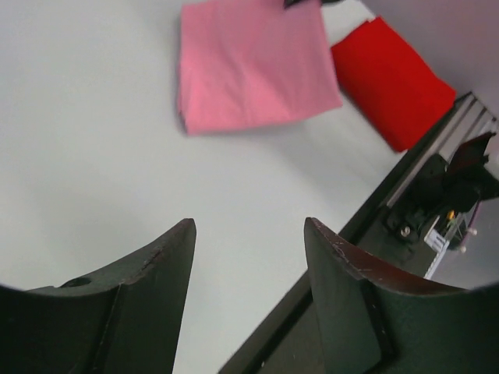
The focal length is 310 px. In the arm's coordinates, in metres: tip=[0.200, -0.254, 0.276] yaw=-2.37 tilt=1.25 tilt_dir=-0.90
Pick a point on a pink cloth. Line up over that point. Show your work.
Pink cloth: at (257, 68)
Where the gripper would land: (193, 273)
Offset right in the image ≈ 0.065 m
Offset up in the image ≈ 0.275 m
Image right, in the arm's axes = (cos(yaw), sin(yaw)) = (cos(-2.37), sin(-2.37)) = (-0.717, -0.697)
Image up, in the arm's axes = (-sin(yaw), cos(yaw)) = (0.697, -0.717)
Move = offset right × image right + offset up × image up = 0.065 × (-0.717, -0.697) + 0.275 × (0.697, -0.717) = (0.145, -0.242) m
Goal = tip + move = (0.200, -0.254) + (0.145, -0.242) = (0.345, -0.496) m
Length of the move = √(0.145² + (-0.242)²) = 0.282 m
Lined up before moving (within 0.02 m)? 0.282 ≥ 0.02, so no
